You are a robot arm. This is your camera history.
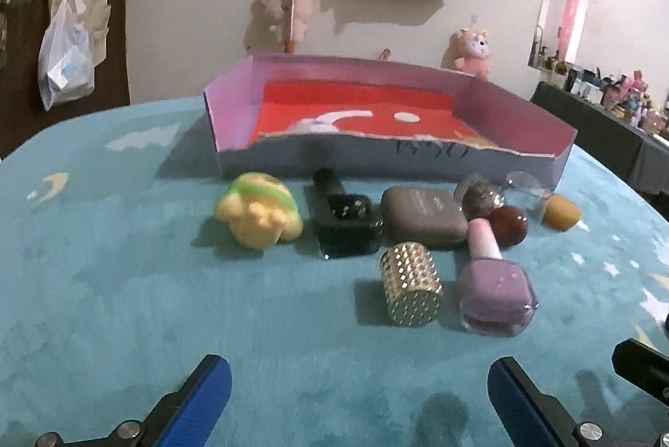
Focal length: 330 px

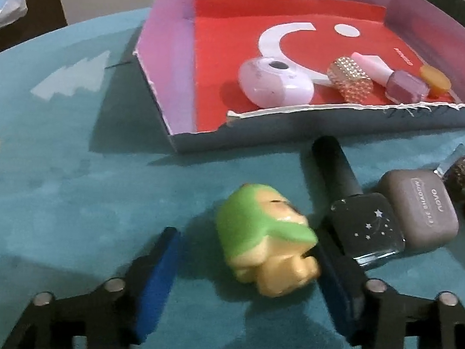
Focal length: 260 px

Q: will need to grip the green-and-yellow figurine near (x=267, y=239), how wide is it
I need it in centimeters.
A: It's about 3.5 cm across.
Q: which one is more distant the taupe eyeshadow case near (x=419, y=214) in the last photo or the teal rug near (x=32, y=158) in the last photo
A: The teal rug is farther.
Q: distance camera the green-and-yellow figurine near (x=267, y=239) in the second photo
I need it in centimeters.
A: 9.2 cm from the camera.
